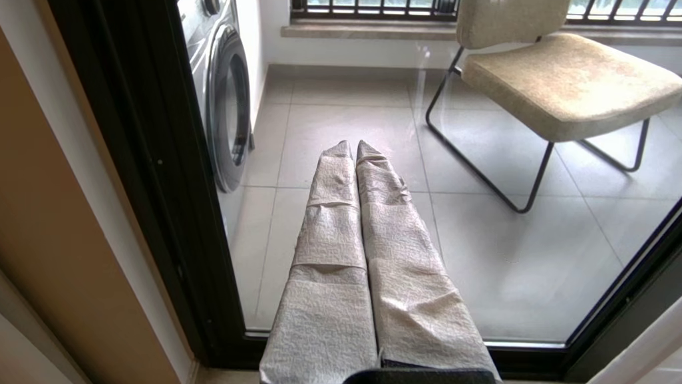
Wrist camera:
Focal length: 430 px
<question>the depth at the point at (x=203, y=48) (millimeters)? A rough figure will do.</question>
<answer>924 mm</answer>
<question>Along the viewing direction, how far away is the point at (x=255, y=271) (millimeters)? A rough figure will do.</question>
<answer>1281 mm</answer>
<question>distance from the point at (x=456, y=79) to the point at (x=657, y=275) (millimeters)? A rough figure will do.</question>
<answer>1062 mm</answer>
<question>Camera distance of the point at (x=203, y=69) (millimeters)? A rough figure will do.</question>
<answer>912 mm</answer>
<question>Depth reading at the point at (x=657, y=275) (millimeters)? A rough figure will do.</question>
<answer>801 mm</answer>
<question>Estimate how far from the lens the point at (x=456, y=79) is. In millimeters, please. A rough figure will do.</question>
<answer>1687 mm</answer>
